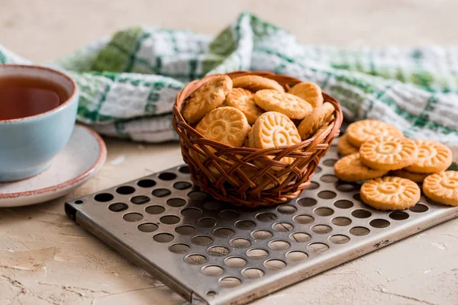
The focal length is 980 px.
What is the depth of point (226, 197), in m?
0.82
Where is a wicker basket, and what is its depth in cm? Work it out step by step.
Position in the image: (251, 162)
Edge pixels: (182, 152), (318, 161)
Size in the image = √((318 − 182)² + (161 − 152)²) = 136 px
True size ≈ 11.1 cm
Depth = focal length × true size / size in the image = 980 × 11.1 / 136 = 80.0 cm
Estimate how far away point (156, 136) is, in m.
0.98
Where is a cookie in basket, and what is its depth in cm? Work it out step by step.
Position in the image: (282, 104)
Edge pixels: (254, 95), (311, 111)
Size in the image = √((311 − 254)² + (111 − 95)²) = 59 px
True size ≈ 5.0 cm
Depth = focal length × true size / size in the image = 980 × 5.0 / 59 = 83.1 cm
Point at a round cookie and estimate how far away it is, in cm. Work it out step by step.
Position in the image: (390, 193)
Edge pixels: (360, 193), (420, 194)
Size in the image = √((420 − 360)² + (194 − 193)²) = 60 px
True size ≈ 5.1 cm
Depth = focal length × true size / size in the image = 980 × 5.1 / 60 = 83.3 cm
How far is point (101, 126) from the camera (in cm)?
98.6
